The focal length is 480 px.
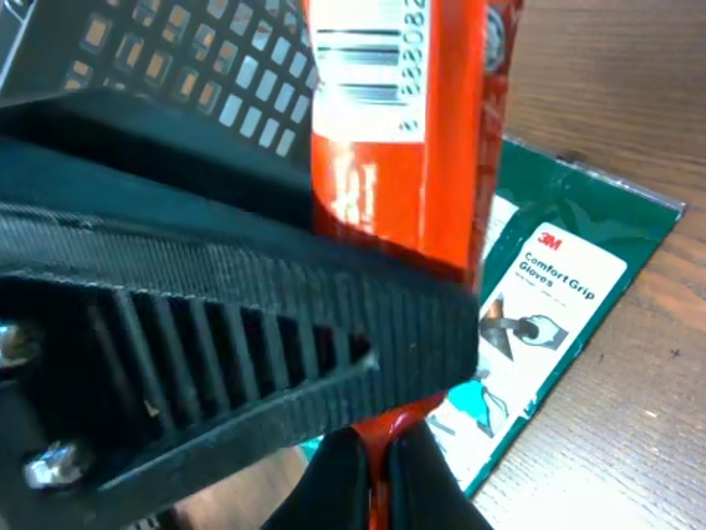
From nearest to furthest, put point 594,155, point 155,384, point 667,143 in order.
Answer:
point 155,384
point 667,143
point 594,155

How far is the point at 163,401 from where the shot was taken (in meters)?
0.08

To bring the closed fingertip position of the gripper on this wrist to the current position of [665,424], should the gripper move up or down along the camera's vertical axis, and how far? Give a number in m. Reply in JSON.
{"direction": "down", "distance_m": 0.050}

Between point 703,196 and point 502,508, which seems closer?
point 703,196

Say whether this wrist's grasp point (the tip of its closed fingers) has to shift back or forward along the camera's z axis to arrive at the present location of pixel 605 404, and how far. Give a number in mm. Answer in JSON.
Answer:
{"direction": "forward", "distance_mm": 172}

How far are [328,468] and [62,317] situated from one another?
44 millimetres

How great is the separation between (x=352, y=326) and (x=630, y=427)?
257 millimetres

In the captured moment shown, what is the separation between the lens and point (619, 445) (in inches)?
10.10

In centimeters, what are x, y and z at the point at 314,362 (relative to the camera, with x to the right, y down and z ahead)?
(-0.6, 1.4, 7.1)

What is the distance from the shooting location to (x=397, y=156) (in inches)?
2.44

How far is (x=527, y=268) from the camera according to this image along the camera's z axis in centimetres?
30.4

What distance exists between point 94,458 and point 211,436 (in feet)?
0.07

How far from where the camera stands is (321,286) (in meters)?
0.06

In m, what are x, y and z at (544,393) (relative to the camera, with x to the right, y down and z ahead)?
(0.116, 0.078, 0.284)

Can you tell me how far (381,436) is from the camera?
7.8 centimetres

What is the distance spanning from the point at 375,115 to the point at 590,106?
31.9 cm

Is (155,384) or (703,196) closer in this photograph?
(155,384)

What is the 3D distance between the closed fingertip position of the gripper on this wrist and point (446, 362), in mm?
34

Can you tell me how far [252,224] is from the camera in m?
0.06

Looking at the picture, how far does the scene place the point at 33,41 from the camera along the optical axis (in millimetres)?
313

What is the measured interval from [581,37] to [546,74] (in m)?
0.03

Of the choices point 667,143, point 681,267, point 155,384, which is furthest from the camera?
point 667,143

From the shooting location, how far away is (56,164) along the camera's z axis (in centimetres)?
6.4

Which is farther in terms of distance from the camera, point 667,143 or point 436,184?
point 667,143

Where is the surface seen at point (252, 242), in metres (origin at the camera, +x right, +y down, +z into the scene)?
(-0.013, -0.003, 0.062)

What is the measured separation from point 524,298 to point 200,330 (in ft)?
0.86

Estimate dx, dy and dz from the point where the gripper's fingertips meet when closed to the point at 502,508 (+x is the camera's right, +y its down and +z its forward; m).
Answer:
(0.089, 0.117, 0.197)
